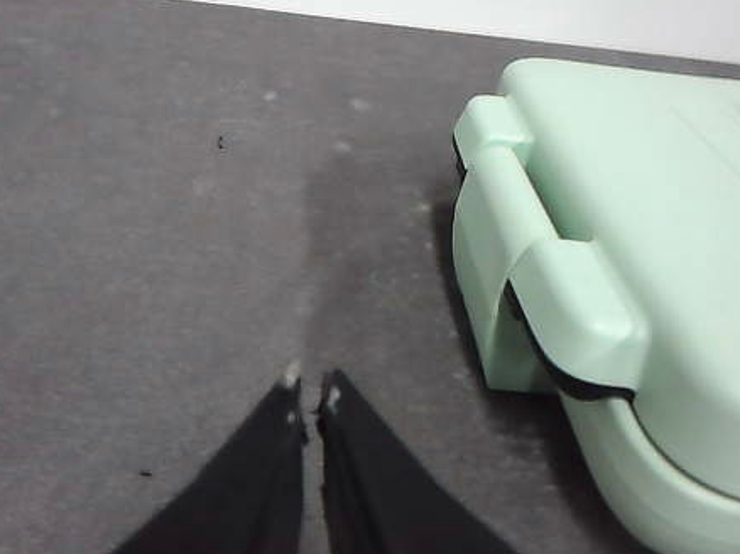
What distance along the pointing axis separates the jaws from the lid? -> 17 centimetres.
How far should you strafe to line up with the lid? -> 14 centimetres right.
